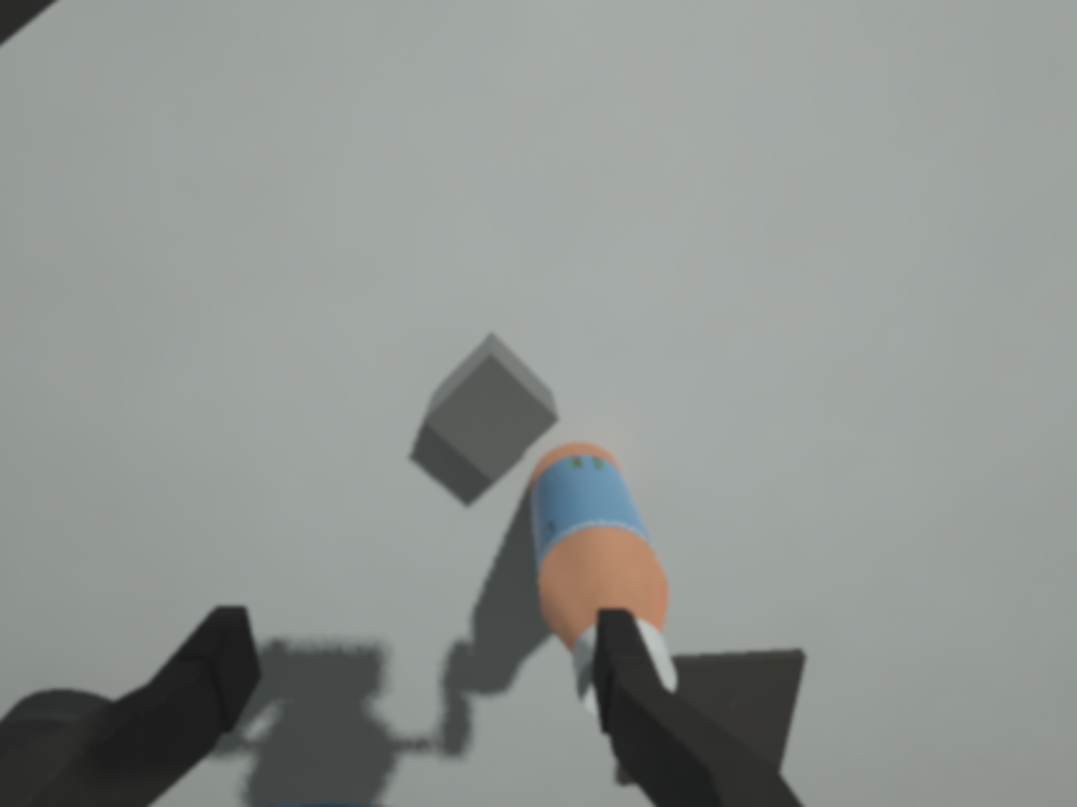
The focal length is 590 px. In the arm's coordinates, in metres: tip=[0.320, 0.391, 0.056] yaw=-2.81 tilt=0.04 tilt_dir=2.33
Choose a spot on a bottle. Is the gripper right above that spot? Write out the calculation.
Bottle: pixel (593, 556)
Going straight down, the gripper lands at: (459, 433)
Offset right in the picture ≈ 0.051 m
Offset up in the picture ≈ -0.006 m
Picture right, in the arm's axes = (cos(yaw), sin(yaw)) = (cos(-2.81), sin(-2.81)) = (-0.946, -0.326)
Picture up, in the arm's axes = (-sin(yaw), cos(yaw)) = (0.326, -0.946)
Move = offset right × picture right + offset up × picture up = 0.051 × (-0.946, -0.326) + (-0.006) × (0.326, -0.946) = (-0.050, -0.011) m
Goal = tip + move = (0.320, 0.391) + (-0.050, -0.011) = (0.270, 0.380) m
Length of the move = √((-0.050)² + (-0.011)²) = 0.051 m
Lined up (within 0.02 m)? 0.051 ≥ 0.02, so no
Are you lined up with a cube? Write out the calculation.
Cube: pixel (493, 407)
Going straight down, the gripper lands at: (459, 433)
Offset right in the picture ≈ 0.016 m
Offset up in the picture ≈ 0.027 m
Picture right, in the arm's axes = (cos(yaw), sin(yaw)) = (cos(-2.81), sin(-2.81)) = (-0.946, -0.326)
Picture up, in the arm's axes = (-sin(yaw), cos(yaw)) = (0.326, -0.946)
Move = offset right × picture right + offset up × picture up = 0.016 × (-0.946, -0.326) + 0.027 × (0.326, -0.946) = (-0.006, -0.031) m
Goal = tip + move = (0.320, 0.391) + (-0.006, -0.031) = (0.314, 0.360) m
Length of the move = √((-0.006)² + (-0.031)²) = 0.032 m
Lined up (within 0.02 m)? 0.032 ≥ 0.02, so no
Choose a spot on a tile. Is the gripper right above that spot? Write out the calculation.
Tile: pixel (742, 697)
Going straight down, the gripper lands at: (459, 433)
Offset right in the picture ≈ 0.166 m
Offset up in the picture ≈ -0.166 m
Picture right, in the arm's axes = (cos(yaw), sin(yaw)) = (cos(-2.81), sin(-2.81)) = (-0.946, -0.326)
Picture up, in the arm's axes = (-sin(yaw), cos(yaw)) = (0.326, -0.946)
Move = offset right × picture right + offset up × picture up = 0.166 × (-0.946, -0.326) + (-0.166) × (0.326, -0.946) = (-0.211, 0.103) m
Goal = tip + move = (0.320, 0.391) + (-0.211, 0.103) = (0.109, 0.494) m
Length of the move = √((-0.211)² + 0.103²) = 0.235 m
Lined up (within 0.02 m)? 0.235 ≥ 0.02, so no
